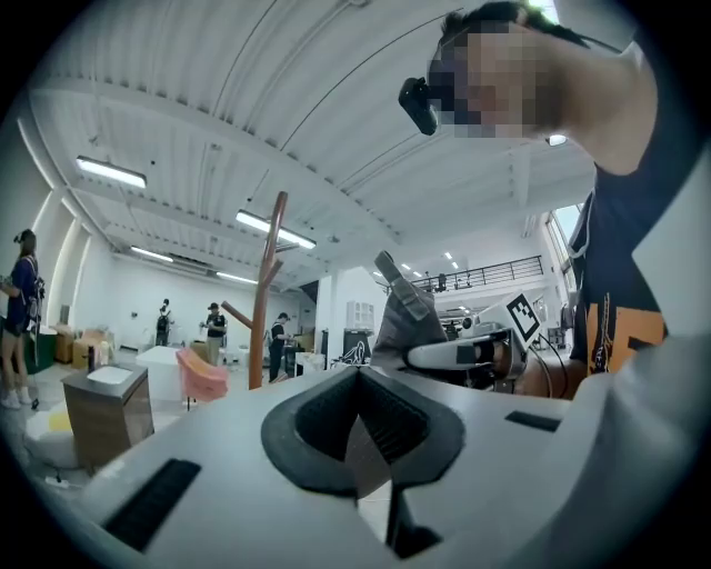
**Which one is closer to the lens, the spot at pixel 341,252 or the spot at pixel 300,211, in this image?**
the spot at pixel 300,211

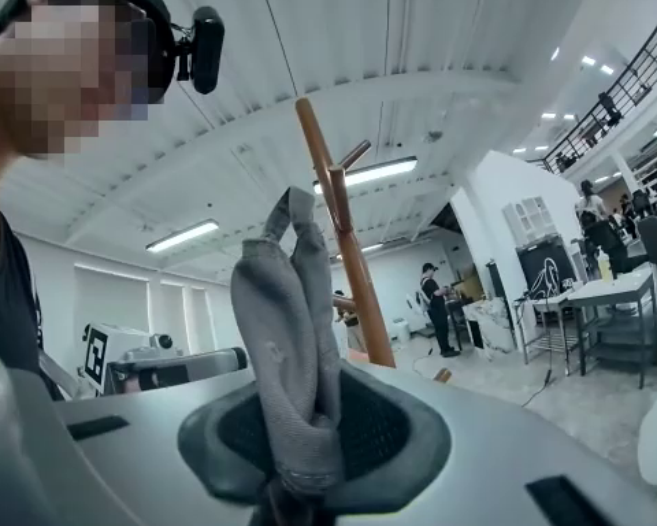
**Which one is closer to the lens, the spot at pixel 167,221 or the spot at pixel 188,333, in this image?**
the spot at pixel 167,221

